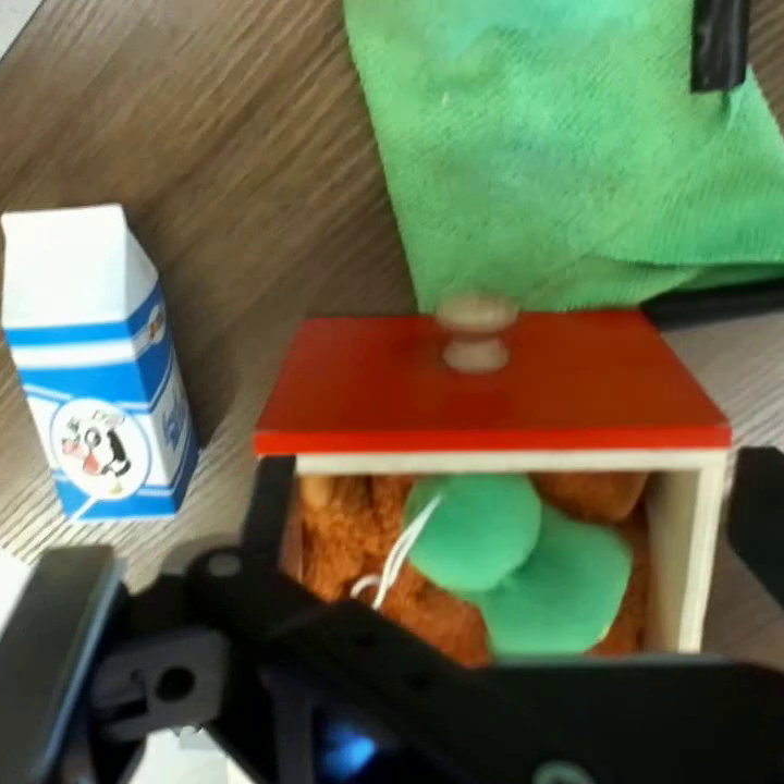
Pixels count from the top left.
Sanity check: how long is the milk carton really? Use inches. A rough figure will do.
4 inches
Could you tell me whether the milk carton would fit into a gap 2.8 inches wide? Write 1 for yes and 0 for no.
1
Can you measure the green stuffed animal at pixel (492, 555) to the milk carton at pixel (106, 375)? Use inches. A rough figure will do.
5 inches
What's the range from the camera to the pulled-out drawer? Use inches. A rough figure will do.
9 inches
